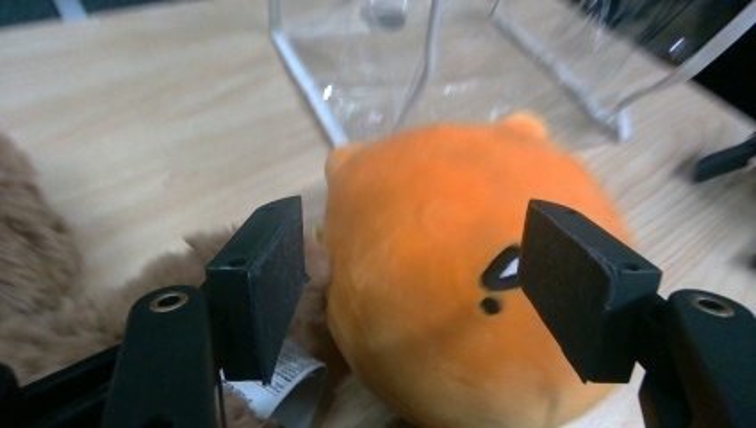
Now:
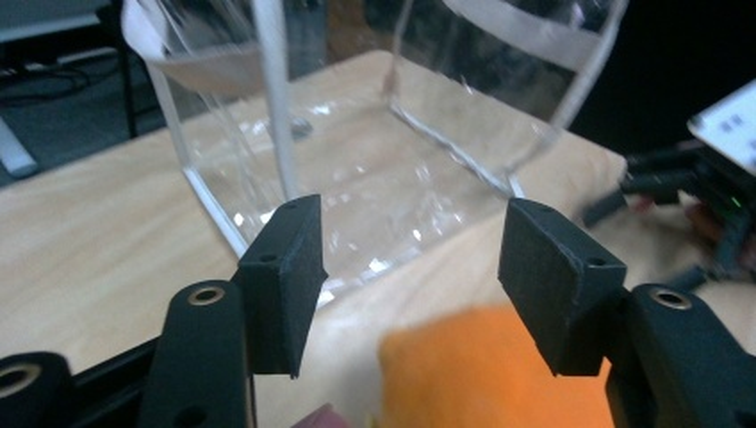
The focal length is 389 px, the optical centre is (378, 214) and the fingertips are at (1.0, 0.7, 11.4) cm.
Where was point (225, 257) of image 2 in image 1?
[309, 128]
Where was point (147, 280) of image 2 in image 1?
[229, 133]
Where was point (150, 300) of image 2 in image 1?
[231, 153]
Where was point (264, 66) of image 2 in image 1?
out of view
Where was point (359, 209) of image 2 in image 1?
[450, 108]
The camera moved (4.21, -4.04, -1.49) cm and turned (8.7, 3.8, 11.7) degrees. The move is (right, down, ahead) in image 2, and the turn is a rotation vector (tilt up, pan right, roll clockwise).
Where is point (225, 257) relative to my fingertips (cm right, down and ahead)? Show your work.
In image 1: (309, 128)
Lens distortion: small
Without the rotation = (309, 128) rotated by (-8.7, -3.8, -11.7) degrees = (274, 205)
Shift in y = 205 − 257 = -52 px
Pixels from centre = 205 − 214 = -9 px
Depth = (focal length × move down − pixels from centre × move ahead) / shift = (389 × (-4.04) − (-9) × (-1.49)) / (-52) = (-1571.56 − 13.41) / (-52) = -1584.97 / (-52) = 30.5 cm
Right of the camera = (x − centre x) × depth / focal length = (225 − 378) × 30.5 / 389 = -12.0 cm
Down from the camera = (y − centre y) × depth / focal length = (257 − 214) × 30.5 / 389 = 3.4 cm
Offset = (right, down, depth) − fingertips = (-12.0, 3.4, 30.5) − (1.0, 0.7, 11.4) = (-13.0, 2.7, 19.1) cm
Between the fingers? no
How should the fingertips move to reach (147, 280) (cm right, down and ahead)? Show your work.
In image 1: (229, 133)
Lens distortion: small
Without the rotation = (229, 133) rotated by (-8.7, -3.8, -11.7) degrees = (193, 226)
Shift in y = 226 − 280 = -54 px
Pixels from centre = 226 − 214 = 12 px
Depth = (focal length × move down − pixels from centre × move ahead) / shift = (389 × (-4.04) − 12 × (-1.49)) / (-54) = (-1571.56 − (-17.88)) / (-54) = -1553.68 / (-54) = 28.8 cm
Right of the camera ≈ -17.3 cm
Down from the camera ≈ 4.9 cm
Offset = (right, down, depth) − fingertips = (-17.3, 4.9, 28.8) − (1.0, 0.7, 11.4) = (-18.3, 4.2, 17.4) cm
Between the fingers? no
